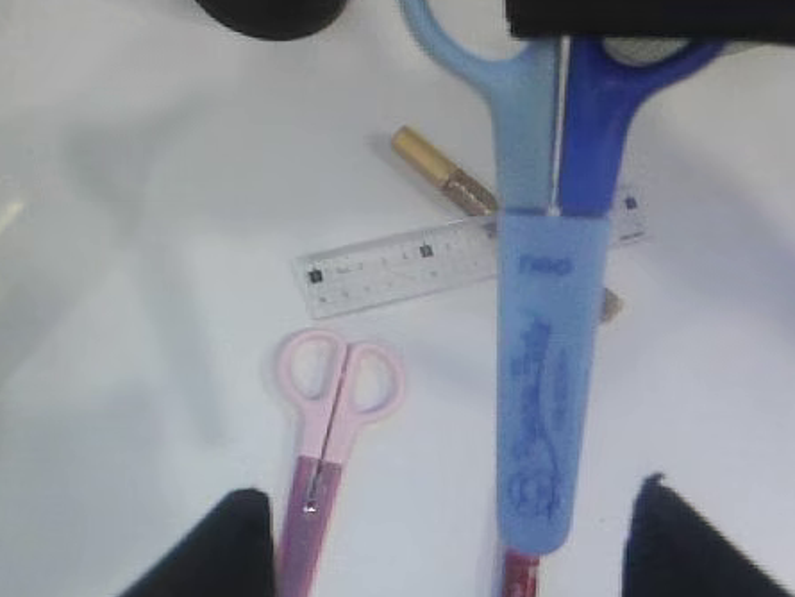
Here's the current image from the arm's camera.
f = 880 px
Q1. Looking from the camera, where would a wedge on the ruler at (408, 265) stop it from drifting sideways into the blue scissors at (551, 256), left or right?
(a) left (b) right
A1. (b)

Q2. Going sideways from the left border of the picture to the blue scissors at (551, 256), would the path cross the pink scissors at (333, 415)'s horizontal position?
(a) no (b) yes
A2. (b)

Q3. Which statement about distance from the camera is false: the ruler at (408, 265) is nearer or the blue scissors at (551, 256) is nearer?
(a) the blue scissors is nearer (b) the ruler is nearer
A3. (b)

